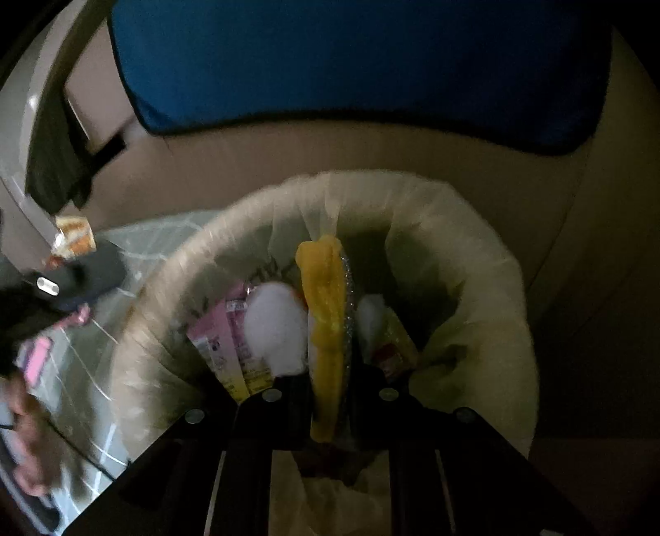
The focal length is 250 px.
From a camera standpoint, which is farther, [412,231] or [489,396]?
[412,231]

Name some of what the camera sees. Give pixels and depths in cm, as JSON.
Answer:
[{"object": "yellow scrubber", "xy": [325, 314], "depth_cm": 8.5}]

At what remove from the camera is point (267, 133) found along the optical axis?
162 millimetres

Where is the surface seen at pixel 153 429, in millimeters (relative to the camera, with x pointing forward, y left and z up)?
(91, 92, -79)

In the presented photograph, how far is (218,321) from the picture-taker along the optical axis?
13.7 cm

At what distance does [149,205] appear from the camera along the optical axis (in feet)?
0.880

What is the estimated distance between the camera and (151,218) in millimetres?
282

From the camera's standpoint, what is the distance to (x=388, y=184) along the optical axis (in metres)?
0.143

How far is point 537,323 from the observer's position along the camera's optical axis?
239 mm

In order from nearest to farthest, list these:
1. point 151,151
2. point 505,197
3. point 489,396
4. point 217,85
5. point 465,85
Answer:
1. point 489,396
2. point 465,85
3. point 217,85
4. point 505,197
5. point 151,151

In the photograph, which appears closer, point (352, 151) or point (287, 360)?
point (287, 360)

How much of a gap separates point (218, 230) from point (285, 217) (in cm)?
5.1

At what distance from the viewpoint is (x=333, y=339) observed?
0.276 ft

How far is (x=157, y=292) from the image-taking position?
143 millimetres

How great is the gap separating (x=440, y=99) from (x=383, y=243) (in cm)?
9.8

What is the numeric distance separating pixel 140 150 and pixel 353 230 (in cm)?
24.9

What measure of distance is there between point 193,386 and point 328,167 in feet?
0.591

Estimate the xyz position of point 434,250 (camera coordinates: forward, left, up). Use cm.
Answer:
(12.7, -5.7, 1.5)
